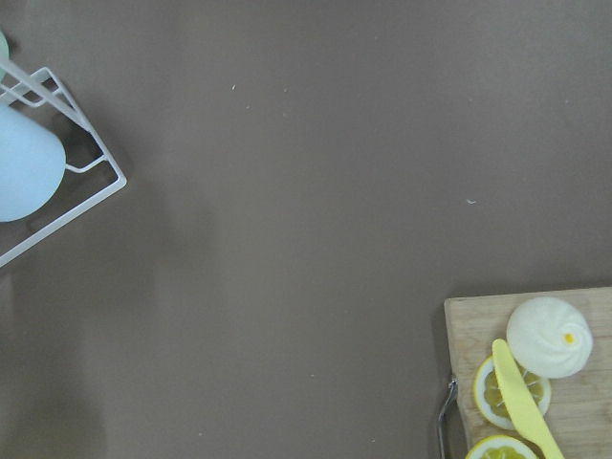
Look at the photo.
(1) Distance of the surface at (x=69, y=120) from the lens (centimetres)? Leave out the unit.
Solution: 39.7
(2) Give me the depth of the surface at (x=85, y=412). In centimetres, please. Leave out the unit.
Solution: 35.9
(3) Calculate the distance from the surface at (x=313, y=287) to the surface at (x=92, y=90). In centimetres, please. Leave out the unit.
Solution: 26.9
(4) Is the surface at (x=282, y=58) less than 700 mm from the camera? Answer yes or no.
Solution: Yes.
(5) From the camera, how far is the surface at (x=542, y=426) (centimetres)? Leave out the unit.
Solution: 33.0
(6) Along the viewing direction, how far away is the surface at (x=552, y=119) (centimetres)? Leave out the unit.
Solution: 39.6
